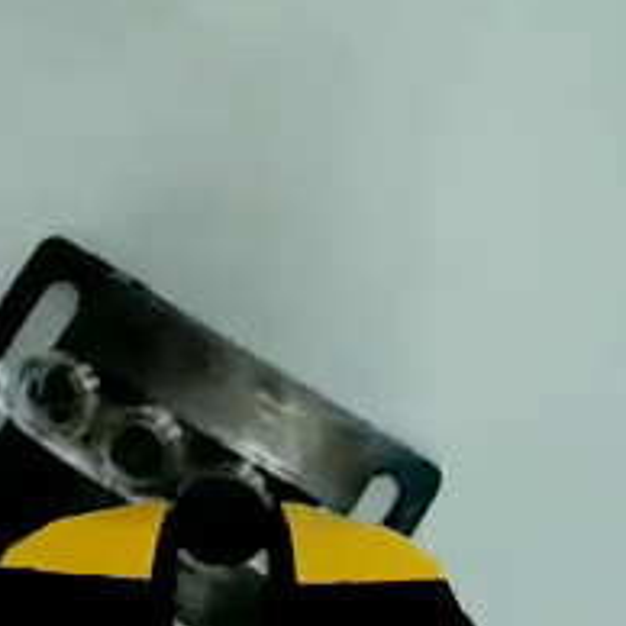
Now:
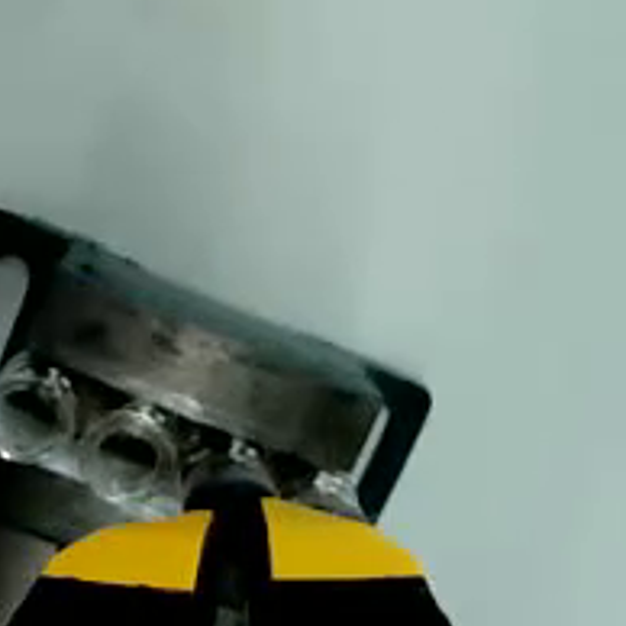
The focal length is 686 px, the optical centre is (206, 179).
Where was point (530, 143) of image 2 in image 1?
[568, 243]
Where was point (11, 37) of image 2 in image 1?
[99, 86]
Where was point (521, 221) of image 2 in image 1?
[553, 316]
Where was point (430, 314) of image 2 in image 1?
[455, 396]
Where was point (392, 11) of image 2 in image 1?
[447, 108]
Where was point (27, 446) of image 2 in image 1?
[45, 430]
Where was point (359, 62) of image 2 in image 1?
[412, 151]
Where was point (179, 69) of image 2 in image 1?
[246, 136]
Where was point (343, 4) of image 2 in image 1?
[403, 97]
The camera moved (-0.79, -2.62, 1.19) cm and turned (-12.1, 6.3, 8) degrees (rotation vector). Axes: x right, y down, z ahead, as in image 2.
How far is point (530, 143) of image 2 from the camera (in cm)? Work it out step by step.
In image 1: (568, 243)
Lens distortion: too large to triangulate
Depth ≈ 19.8 cm
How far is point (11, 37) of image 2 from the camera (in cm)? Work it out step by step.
In image 1: (99, 86)
Lens distortion: too large to triangulate
Depth ≈ 19.0 cm
